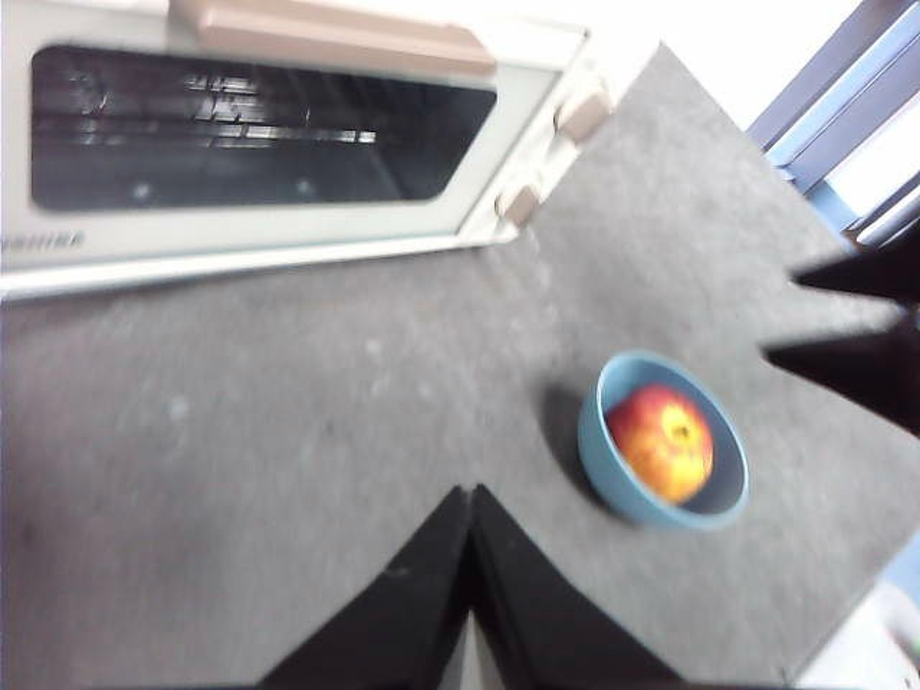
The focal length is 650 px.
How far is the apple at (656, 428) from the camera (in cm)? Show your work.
Real span ≈ 7.1 cm
Opposite edges: (632, 394), (700, 487)
Span in pixels = √((700 − 632)² + (487 − 394)²) = 115 px
Depth = focal length × real span / span in pixels = 650 × 7.1 / 115 = 40.1 cm
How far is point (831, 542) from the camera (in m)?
0.535
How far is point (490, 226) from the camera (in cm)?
47.2
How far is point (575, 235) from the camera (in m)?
0.619
